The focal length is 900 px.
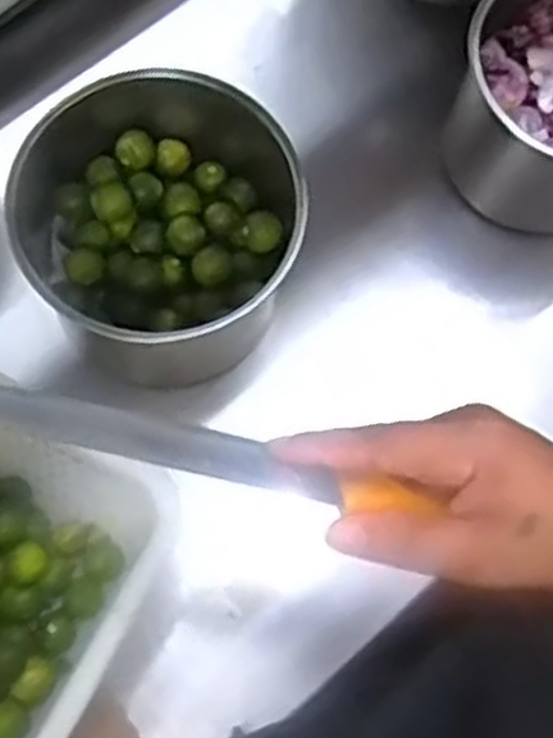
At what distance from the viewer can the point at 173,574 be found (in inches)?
22.29

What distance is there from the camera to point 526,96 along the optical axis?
2.088 feet

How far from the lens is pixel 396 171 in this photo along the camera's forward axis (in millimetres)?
754

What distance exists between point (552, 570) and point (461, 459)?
0.05 meters

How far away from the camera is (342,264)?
66.4cm

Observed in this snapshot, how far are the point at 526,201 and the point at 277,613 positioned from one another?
339mm

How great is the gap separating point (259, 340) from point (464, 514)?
0.30m

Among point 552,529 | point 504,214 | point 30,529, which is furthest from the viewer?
point 504,214

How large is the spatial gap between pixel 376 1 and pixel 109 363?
1.143 feet

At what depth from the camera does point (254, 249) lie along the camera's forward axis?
1.970 ft

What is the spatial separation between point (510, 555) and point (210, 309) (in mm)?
310

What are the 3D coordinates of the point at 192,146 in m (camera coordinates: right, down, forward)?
(-0.058, -0.149, 0.630)

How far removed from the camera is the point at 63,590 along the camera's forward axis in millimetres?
543

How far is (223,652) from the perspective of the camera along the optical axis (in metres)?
0.57

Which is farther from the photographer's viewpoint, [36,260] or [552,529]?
[36,260]

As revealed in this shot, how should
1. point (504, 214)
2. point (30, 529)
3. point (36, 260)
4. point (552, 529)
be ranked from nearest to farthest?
1. point (552, 529)
2. point (30, 529)
3. point (36, 260)
4. point (504, 214)

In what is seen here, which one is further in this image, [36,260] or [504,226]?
[504,226]

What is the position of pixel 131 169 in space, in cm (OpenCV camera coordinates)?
(-9.7, -13.0, 60.7)

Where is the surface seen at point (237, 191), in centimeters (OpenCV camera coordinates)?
(-2.8, -11.8, 62.6)

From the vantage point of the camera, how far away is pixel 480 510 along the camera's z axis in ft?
1.17

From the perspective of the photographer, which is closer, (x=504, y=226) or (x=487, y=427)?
(x=487, y=427)

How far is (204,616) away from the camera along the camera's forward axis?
570 millimetres

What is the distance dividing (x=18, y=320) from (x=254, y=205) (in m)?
0.19
